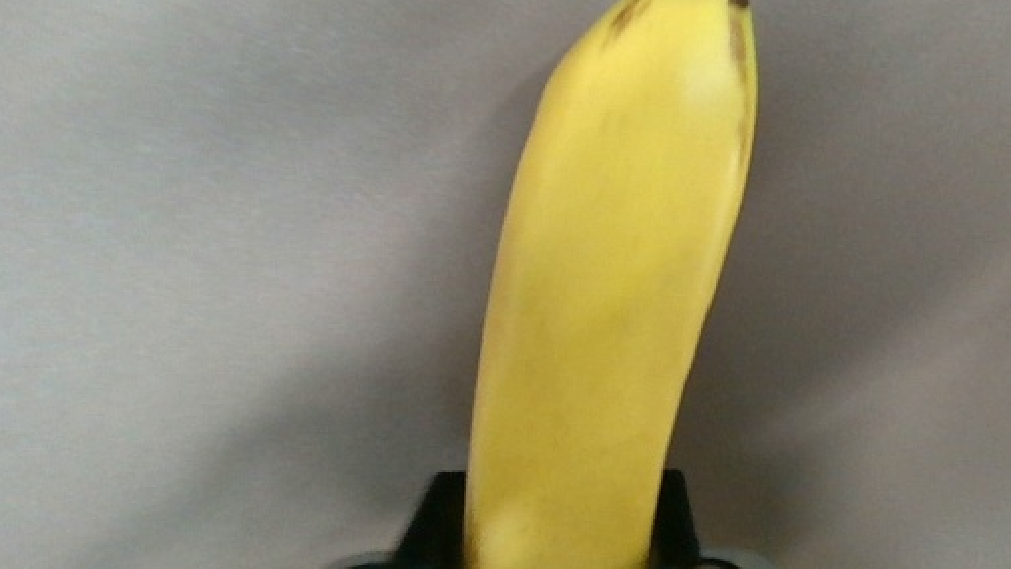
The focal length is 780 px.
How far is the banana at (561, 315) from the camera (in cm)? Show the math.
Physical span ≈ 3.0 cm
Opposite edges: (489, 300), (696, 344)
Span in pixels = √((696 - 489)² + (344 - 300)²) = 212 px
Distance = focal length · physical span / span in pixels = 780 · 3.0 / 212 = 11.0 cm
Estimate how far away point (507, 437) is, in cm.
11.3
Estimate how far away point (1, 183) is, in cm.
13.2
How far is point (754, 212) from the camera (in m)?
0.15
